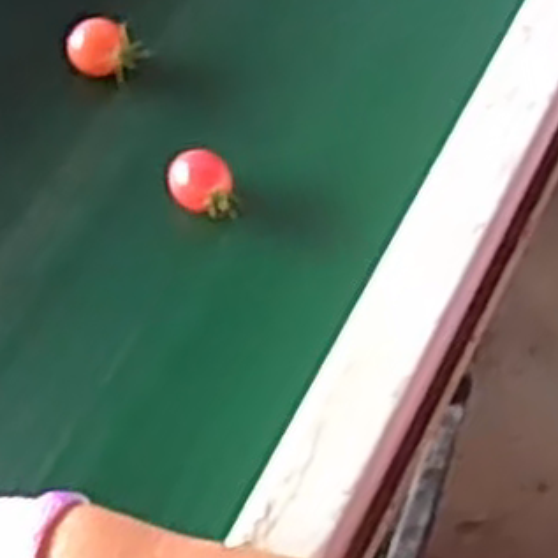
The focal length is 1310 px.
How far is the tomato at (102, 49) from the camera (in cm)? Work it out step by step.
Edge pixels: (63, 52), (140, 52)
Physical size ≈ 3.4 cm
Size in pixels = 140 - 63 = 77 px
Depth = focal length * physical size / size in pixels = 1310 * 3.4 / 77 = 57.8 cm
